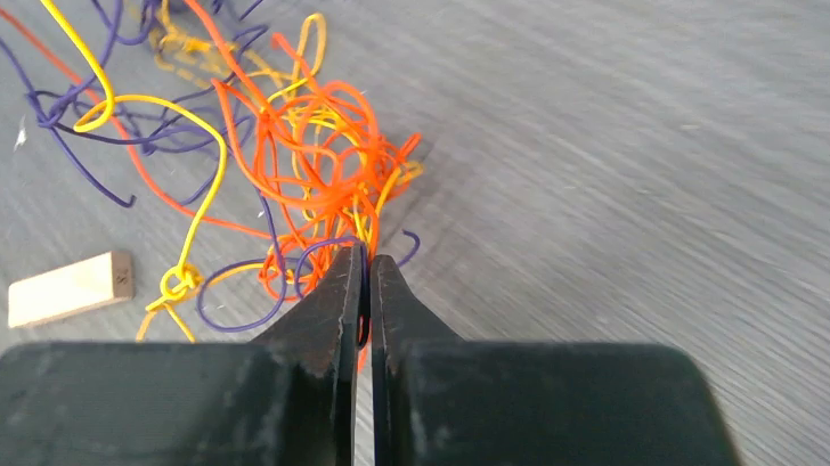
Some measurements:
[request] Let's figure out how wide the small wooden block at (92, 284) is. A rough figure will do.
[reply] 3 cm
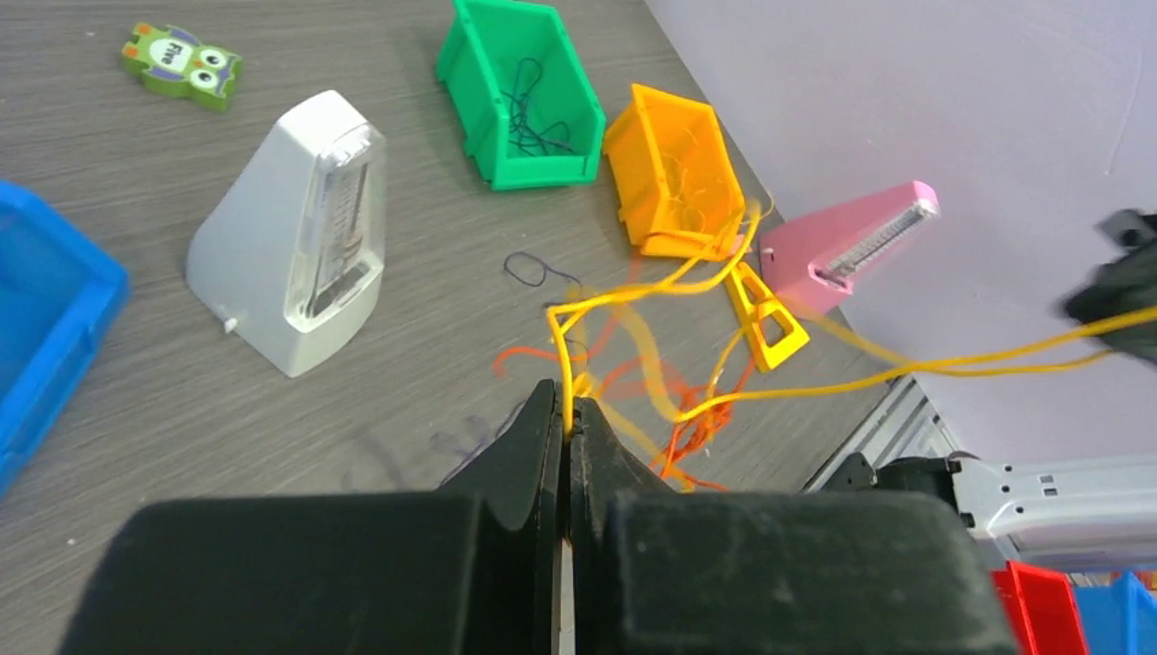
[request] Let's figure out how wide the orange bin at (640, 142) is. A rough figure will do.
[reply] 13 cm
